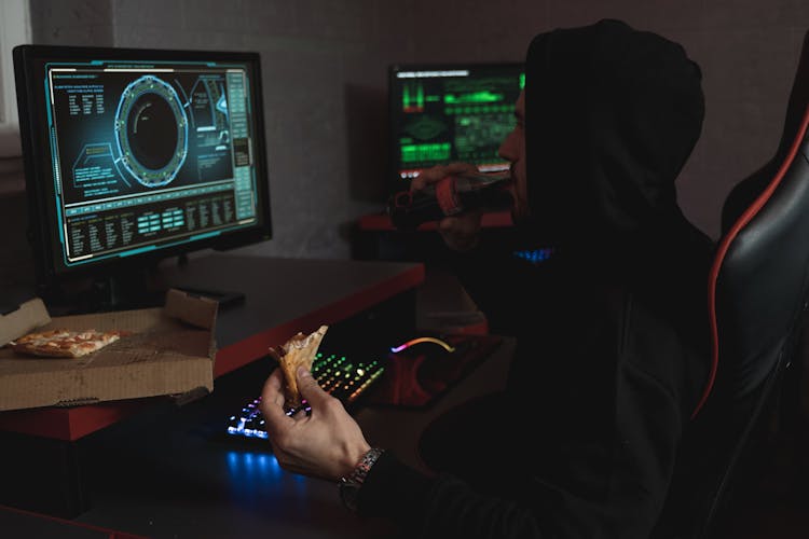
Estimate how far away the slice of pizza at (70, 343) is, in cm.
103.6
